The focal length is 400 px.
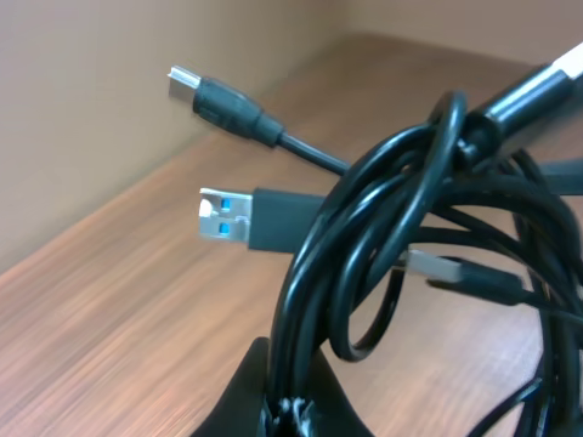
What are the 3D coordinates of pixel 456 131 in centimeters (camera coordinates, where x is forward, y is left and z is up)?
(8.3, -3.5, 1.8)

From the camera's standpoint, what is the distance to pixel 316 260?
7.9 cm

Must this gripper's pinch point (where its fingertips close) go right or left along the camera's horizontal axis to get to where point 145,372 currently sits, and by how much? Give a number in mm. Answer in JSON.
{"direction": "left", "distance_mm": 161}

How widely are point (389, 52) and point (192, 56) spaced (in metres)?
0.42

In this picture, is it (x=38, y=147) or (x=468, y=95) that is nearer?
(x=38, y=147)

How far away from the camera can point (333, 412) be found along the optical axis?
0.200ft

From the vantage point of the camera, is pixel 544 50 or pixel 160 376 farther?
pixel 544 50

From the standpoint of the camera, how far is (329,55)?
2.850 feet

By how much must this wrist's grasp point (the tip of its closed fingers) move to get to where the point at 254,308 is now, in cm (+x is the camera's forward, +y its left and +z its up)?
(37.2, 4.2, -7.3)

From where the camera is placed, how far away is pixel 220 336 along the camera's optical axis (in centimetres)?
44.9

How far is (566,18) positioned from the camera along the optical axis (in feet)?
2.07

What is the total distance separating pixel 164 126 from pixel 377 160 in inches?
25.77

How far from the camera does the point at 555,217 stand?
101 mm

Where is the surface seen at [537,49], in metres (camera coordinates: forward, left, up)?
(0.689, -0.432, 0.298)

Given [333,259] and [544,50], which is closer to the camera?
[333,259]

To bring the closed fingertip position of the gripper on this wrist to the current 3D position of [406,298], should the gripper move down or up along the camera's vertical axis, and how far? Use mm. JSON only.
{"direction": "down", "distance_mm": 56}

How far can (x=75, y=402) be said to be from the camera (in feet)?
1.39

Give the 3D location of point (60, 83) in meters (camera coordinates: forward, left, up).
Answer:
(0.536, 0.319, 0.187)

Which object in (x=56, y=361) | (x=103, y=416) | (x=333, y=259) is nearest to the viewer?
(x=333, y=259)

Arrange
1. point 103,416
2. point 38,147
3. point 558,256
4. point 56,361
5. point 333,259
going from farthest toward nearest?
point 38,147 → point 56,361 → point 103,416 → point 558,256 → point 333,259

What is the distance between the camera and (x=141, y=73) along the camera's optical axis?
60.9cm

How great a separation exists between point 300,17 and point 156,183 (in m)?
0.44

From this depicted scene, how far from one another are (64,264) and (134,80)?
29.6cm

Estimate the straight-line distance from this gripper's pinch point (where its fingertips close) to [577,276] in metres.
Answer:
0.08

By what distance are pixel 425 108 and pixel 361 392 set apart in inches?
19.34

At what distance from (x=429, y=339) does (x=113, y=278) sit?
410 mm

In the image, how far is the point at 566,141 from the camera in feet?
1.80
